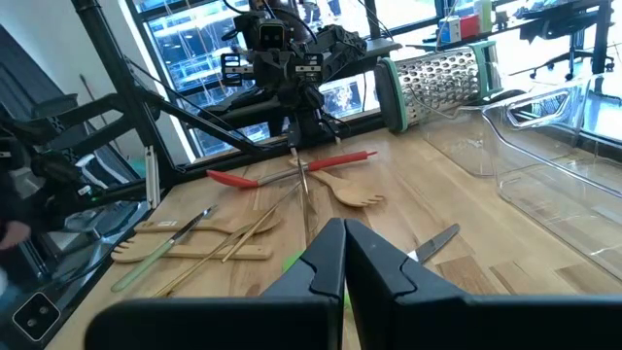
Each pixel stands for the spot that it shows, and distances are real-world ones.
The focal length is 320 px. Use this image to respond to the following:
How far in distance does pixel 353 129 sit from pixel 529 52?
3.736 meters

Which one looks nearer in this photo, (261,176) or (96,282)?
(96,282)

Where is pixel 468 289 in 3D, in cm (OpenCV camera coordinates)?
(13.9, 10.3, 28.3)

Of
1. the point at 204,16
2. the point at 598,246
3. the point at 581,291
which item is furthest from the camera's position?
the point at 204,16

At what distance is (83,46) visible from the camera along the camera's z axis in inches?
121.39

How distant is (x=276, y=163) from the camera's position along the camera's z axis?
2.364ft

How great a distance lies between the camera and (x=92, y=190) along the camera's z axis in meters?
0.802

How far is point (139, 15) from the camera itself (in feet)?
11.307

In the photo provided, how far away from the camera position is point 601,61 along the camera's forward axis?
273.6 cm

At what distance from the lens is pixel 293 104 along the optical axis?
0.714m

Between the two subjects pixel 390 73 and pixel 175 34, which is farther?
pixel 175 34

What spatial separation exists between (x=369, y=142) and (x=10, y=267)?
2.982 metres

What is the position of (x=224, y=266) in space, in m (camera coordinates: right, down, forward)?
(-0.121, 0.120, 0.412)

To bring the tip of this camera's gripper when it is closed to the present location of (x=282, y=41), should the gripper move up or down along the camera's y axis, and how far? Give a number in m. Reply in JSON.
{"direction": "up", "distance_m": 0.261}

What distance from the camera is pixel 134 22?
10.983ft

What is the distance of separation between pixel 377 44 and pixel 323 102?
0.549 m

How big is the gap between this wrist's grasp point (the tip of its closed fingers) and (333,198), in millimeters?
395

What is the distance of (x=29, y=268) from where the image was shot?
2.346m

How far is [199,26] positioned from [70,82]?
4.750 feet

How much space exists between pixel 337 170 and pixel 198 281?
1.022 feet

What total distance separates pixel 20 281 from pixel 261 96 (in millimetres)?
2611

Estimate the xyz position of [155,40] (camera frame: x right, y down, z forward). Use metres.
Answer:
(-1.833, -1.547, 3.574)

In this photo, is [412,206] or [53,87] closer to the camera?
[412,206]

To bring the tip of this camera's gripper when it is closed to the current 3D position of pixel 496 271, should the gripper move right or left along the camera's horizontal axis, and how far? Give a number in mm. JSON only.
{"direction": "right", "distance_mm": 159}

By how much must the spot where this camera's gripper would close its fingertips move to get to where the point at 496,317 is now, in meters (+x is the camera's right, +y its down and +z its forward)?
(0.010, -0.002, -0.074)

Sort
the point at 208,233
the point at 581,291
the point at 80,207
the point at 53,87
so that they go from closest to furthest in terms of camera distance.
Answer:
1. the point at 581,291
2. the point at 208,233
3. the point at 80,207
4. the point at 53,87

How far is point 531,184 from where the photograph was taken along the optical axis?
1.307 feet
